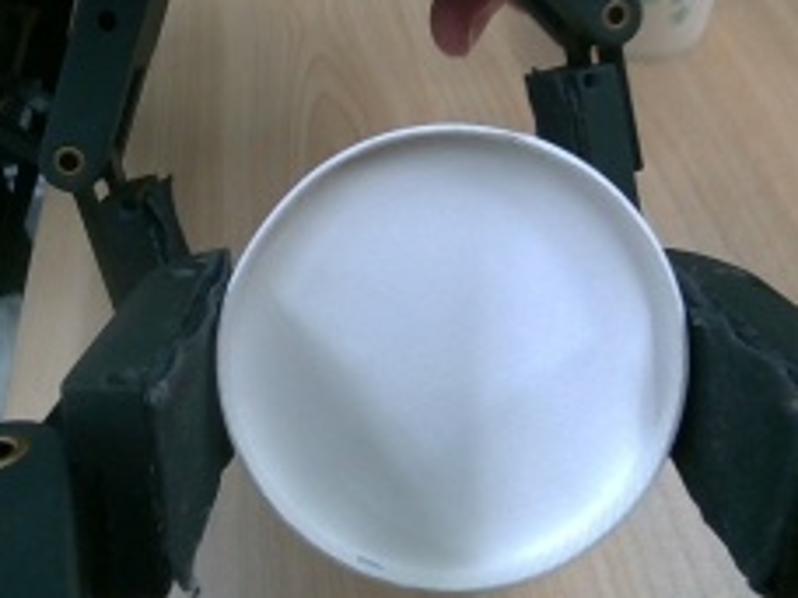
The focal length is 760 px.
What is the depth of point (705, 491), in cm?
8.5
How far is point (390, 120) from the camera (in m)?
0.319
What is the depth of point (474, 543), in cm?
8.5
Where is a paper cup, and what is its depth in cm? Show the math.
Position in the image: (449, 340)
Opposite edges: (451, 127), (451, 589)
Apparent span = 589 - 127 = 462 px
Physical span ~ 5.2 cm
Depth = focal length * physical span / apparent span = 760 * 5.2 / 462 = 8.6 cm
